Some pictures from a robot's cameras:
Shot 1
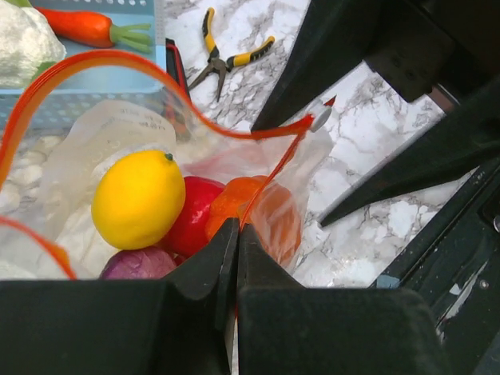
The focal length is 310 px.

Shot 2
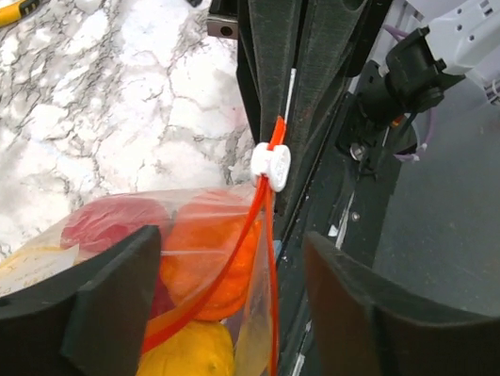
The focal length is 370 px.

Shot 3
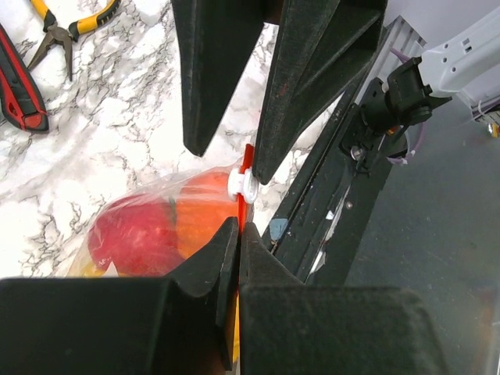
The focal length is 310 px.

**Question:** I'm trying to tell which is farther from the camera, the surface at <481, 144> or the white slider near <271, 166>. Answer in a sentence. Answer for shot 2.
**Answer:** The surface at <481, 144> lies farther out.

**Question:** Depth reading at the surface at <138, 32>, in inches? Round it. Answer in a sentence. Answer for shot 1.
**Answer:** It's roughly 17 inches from the lens.

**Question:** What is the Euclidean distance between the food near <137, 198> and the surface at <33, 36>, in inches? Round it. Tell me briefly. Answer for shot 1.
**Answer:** Around 11 inches, point to point.

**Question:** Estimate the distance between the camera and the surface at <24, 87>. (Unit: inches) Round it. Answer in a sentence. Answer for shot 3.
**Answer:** It's 13 inches away.

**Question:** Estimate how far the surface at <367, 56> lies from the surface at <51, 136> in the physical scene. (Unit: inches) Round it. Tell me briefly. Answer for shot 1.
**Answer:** Best guess: 15 inches.

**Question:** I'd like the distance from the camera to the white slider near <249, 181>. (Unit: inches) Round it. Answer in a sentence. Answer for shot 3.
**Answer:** The white slider near <249, 181> sits about 5 inches away.

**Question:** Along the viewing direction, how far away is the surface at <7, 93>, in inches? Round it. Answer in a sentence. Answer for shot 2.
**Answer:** It's about 14 inches away.

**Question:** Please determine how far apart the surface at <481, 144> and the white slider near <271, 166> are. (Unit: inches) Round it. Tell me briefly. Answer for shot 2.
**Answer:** approx 28 inches

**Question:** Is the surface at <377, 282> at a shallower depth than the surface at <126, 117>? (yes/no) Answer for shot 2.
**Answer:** Yes

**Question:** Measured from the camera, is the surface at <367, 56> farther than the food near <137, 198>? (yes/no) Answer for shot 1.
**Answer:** No

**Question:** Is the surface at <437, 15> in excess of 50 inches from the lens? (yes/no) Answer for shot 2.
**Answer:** No

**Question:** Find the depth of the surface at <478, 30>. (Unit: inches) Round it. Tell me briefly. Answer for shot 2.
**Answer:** Looks like 16 inches.

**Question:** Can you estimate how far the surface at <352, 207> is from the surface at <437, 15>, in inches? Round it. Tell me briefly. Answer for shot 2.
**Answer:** Straight line: 19 inches.

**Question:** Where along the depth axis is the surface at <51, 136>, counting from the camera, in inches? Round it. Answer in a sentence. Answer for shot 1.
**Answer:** That's 15 inches.

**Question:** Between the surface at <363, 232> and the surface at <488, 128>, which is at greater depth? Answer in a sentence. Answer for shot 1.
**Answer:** That's the surface at <363, 232>.

